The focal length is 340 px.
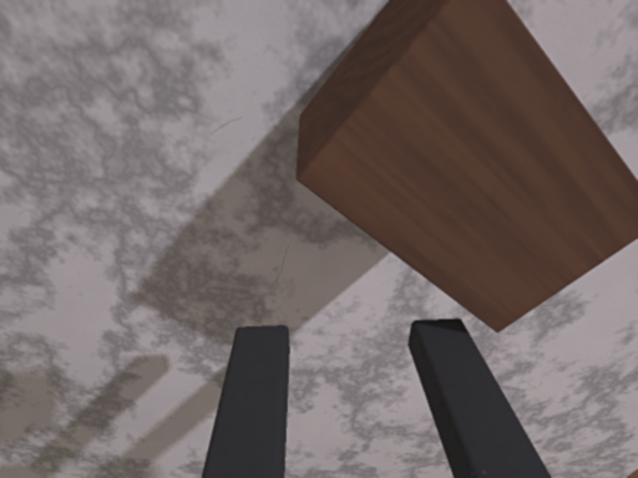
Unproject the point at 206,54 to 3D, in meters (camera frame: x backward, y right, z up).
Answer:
(-0.101, -0.033, 0.054)

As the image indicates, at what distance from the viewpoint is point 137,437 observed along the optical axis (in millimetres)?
197

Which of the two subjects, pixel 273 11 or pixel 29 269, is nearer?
pixel 273 11

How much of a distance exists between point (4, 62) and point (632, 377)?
0.988 ft

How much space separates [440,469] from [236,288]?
0.639 feet

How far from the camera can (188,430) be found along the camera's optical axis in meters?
0.196

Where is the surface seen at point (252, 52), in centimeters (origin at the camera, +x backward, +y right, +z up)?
(-10.1, -2.0, 5.4)

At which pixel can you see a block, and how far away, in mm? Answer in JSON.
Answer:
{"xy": [467, 157], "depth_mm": 60}

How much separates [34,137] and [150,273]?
0.059 meters

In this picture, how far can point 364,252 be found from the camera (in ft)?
0.453

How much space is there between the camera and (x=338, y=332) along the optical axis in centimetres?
16.1

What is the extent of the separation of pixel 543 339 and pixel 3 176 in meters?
0.233

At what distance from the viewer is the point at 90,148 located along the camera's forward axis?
0.113 meters

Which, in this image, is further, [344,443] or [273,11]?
[344,443]

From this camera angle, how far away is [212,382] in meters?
0.175

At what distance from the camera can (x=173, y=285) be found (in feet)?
0.470

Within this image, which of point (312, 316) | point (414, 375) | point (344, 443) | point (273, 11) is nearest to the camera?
point (273, 11)

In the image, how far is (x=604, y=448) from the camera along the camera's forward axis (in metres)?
0.222
